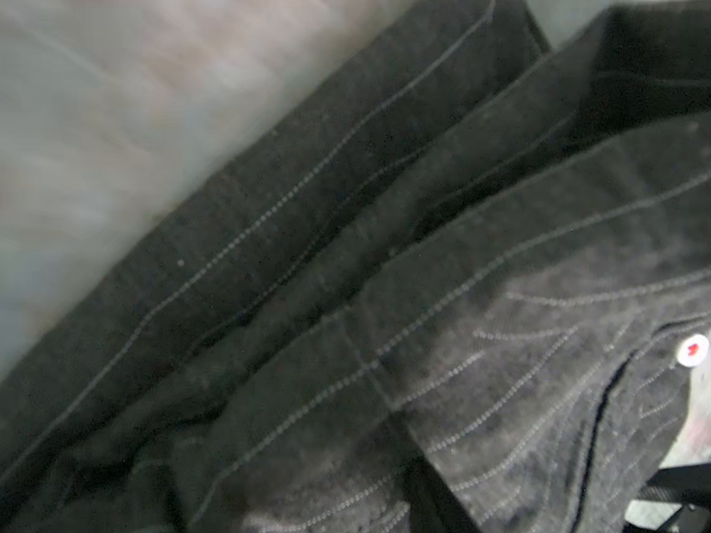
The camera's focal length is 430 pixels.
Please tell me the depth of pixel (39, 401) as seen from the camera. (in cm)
~6.8 centimetres

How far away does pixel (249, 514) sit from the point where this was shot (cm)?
~7.4 centimetres

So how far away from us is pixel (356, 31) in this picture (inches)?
~3.0 inches

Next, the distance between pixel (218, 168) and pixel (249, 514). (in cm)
~5.6 centimetres

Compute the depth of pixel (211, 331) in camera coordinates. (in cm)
~8.0 centimetres

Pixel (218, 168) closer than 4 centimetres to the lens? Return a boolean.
false

